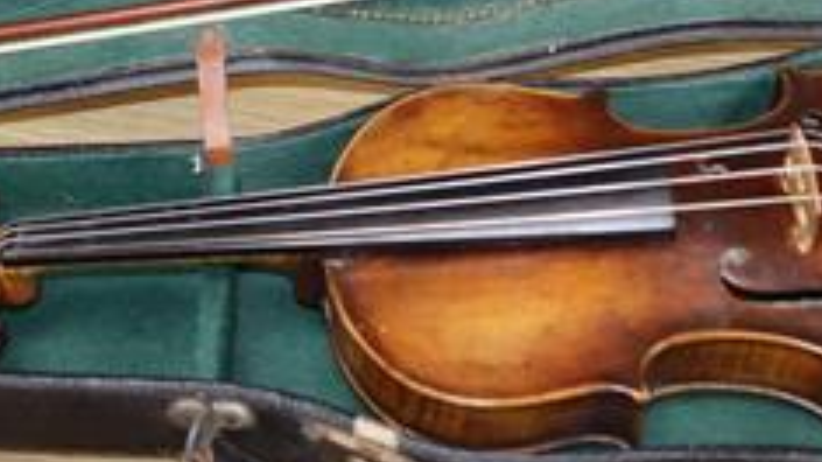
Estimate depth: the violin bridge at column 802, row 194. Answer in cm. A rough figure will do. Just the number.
97
